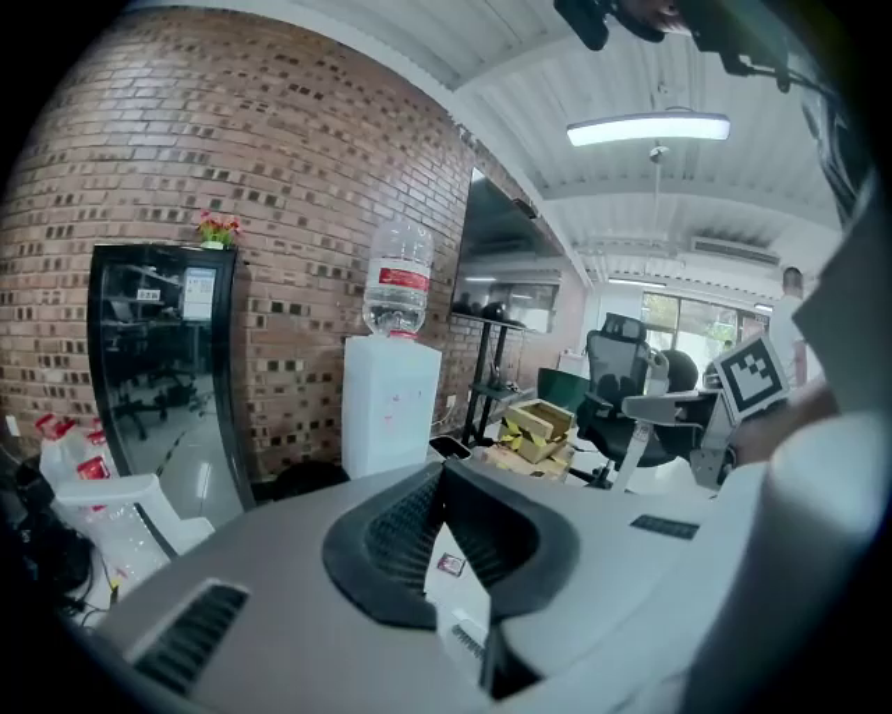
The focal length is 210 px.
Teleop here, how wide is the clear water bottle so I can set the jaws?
Roughly 22.5 centimeters.
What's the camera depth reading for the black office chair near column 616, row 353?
Around 124.8 centimeters.
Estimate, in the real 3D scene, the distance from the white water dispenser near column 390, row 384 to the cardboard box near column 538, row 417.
roughly 118.7 centimeters
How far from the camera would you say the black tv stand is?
Depth: 145.2 centimeters.
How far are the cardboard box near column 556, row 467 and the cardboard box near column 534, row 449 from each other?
17.9 centimeters or so.
